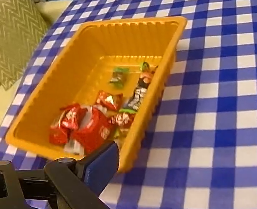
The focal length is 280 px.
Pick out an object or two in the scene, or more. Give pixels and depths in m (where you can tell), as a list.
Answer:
- orange plastic tray (50, 95): 0.473 m
- dark bar (141, 93)
- small green candy (118, 75): 0.483 m

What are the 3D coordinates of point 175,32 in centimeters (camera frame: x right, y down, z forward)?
(6.9, -10.8, 42.2)

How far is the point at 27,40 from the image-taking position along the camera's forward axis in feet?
4.334

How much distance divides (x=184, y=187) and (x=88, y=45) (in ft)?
1.078

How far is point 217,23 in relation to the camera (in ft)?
1.627

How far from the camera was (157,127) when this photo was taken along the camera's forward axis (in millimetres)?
402

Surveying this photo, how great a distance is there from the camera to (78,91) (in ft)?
1.698

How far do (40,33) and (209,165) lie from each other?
1.234m

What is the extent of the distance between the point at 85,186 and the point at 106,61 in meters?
0.478

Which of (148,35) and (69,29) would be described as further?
(69,29)

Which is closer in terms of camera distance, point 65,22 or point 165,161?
point 165,161

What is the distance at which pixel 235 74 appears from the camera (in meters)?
0.407

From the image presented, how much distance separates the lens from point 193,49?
477mm

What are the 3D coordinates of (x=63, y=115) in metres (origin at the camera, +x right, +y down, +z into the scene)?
(-0.103, 0.018, 0.441)

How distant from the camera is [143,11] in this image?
62.2 cm

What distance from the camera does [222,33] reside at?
47.5cm

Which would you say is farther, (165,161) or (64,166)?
(165,161)

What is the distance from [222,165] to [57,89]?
0.296 m
